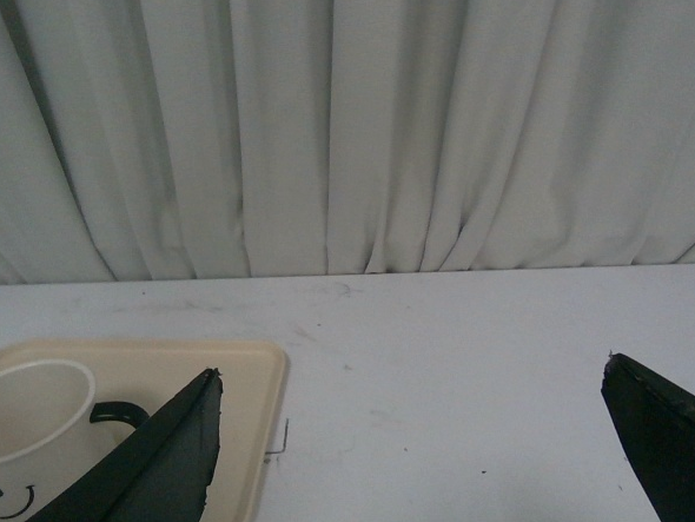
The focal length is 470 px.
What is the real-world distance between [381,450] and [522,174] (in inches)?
13.35

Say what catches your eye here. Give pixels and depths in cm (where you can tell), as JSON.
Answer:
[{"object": "mug", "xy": [31, 431]}, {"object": "plate", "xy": [249, 414], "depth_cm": 42.1}]

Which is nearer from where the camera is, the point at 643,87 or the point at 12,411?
the point at 12,411

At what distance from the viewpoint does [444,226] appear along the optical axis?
558 millimetres

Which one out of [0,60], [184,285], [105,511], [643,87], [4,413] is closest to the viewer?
[105,511]

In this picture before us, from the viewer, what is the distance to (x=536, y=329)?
0.52 meters

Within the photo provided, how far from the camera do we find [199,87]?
0.44m

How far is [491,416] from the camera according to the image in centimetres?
41.7

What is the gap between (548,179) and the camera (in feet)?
1.76

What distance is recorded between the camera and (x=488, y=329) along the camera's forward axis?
523 millimetres

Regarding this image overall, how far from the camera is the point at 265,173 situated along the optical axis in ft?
1.64

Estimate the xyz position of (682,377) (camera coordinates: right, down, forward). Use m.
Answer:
(0.335, 0.116, 0.457)

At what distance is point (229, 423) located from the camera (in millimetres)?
412

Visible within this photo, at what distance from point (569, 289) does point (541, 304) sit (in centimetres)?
5.7

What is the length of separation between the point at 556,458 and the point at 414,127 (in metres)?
0.34

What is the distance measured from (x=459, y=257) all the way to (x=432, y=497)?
1.040 feet

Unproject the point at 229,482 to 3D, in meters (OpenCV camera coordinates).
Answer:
(-0.092, 0.172, 0.362)

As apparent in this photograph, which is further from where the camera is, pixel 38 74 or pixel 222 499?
pixel 38 74
